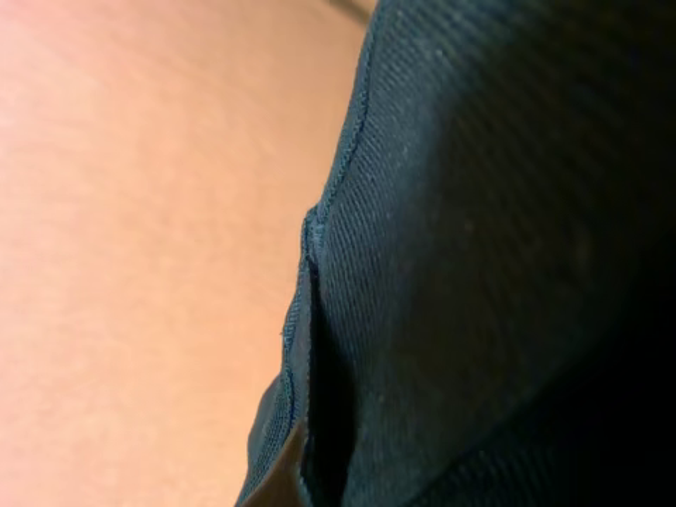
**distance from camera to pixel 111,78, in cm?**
34.7

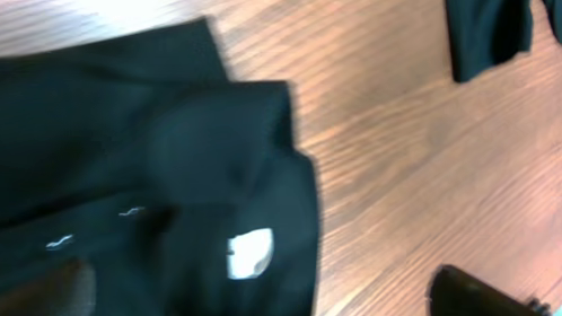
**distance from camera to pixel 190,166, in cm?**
20.9

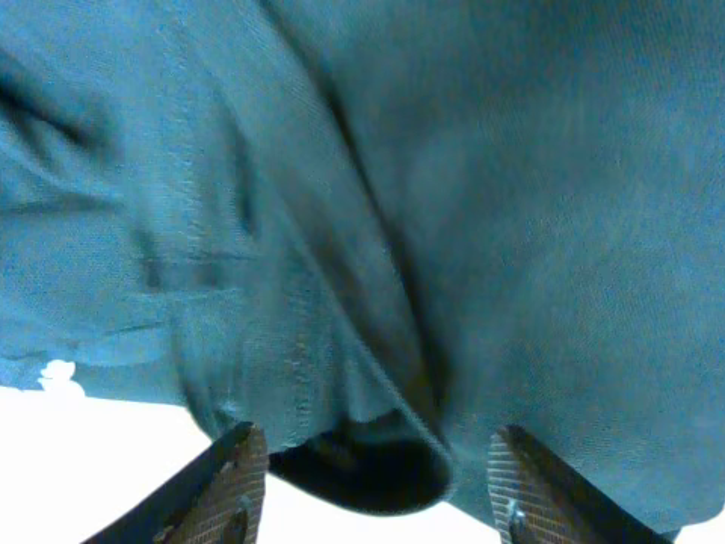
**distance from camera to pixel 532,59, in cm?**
11.9

